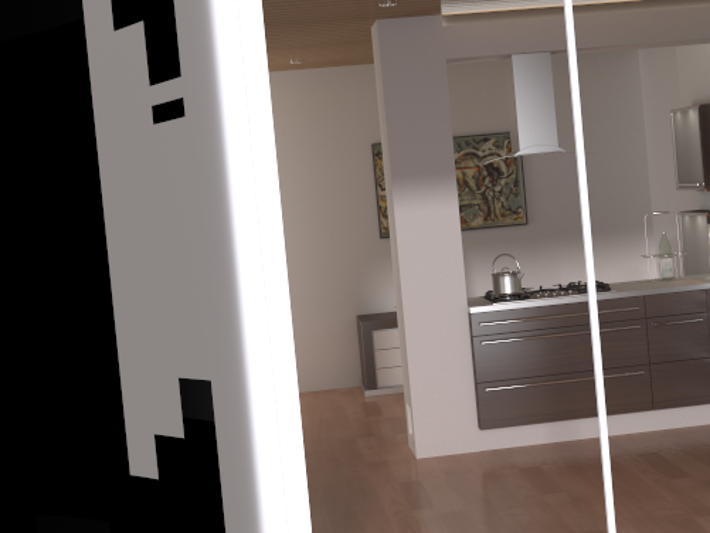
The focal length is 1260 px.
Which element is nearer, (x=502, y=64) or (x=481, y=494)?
(x=481, y=494)

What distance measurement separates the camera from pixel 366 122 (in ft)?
34.6

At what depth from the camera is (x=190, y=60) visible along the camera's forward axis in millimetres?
4122

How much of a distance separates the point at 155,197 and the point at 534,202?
6938 mm

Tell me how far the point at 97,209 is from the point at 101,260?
0.17 meters

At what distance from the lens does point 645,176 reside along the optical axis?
10769 mm

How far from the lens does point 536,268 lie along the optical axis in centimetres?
1075

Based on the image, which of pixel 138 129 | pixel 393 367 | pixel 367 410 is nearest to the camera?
pixel 138 129

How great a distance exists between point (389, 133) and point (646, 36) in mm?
1730

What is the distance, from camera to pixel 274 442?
13.9ft

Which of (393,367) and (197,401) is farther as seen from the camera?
(393,367)

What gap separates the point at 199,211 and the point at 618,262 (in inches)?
284

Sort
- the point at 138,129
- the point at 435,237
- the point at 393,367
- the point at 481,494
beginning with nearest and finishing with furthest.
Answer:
the point at 138,129, the point at 481,494, the point at 435,237, the point at 393,367

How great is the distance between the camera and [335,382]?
35.0ft

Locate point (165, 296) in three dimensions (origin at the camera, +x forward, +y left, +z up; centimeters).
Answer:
(416, 62, -10)

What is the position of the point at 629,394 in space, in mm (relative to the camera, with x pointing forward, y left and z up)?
(7774, -1710, -798)

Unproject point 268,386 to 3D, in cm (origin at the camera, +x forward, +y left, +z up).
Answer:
(421, 29, -40)

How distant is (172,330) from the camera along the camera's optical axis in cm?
417

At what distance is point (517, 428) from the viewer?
7811 mm

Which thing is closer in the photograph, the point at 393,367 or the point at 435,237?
the point at 435,237

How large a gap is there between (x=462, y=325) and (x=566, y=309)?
2.12 ft

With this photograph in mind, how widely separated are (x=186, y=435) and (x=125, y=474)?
0.23 m

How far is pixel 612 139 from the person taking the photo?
1073 cm
